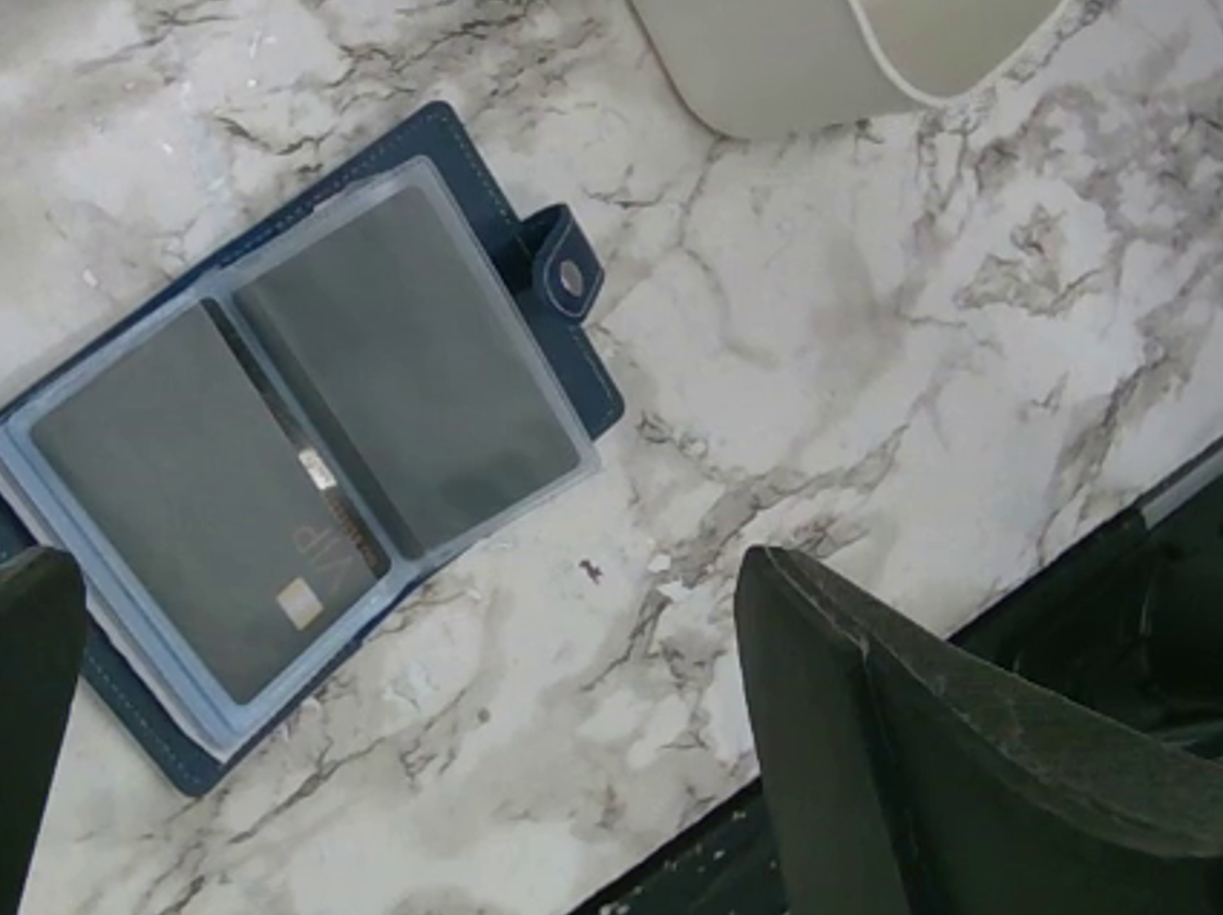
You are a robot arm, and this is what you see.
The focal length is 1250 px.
- Quick check: width of the grey credit card at <171, 453>?
[A] 195 mm [B] 48 mm [C] 122 mm [D] 77 mm
- [B]
- Need to know how long the grey credit card at <171, 453> is before moving on.
[A] 84 mm [B] 40 mm
- [A]
- depth of the grey credit card at <171, 453>
[A] 202 mm [B] 592 mm [C] 414 mm [D] 289 mm
- [D]
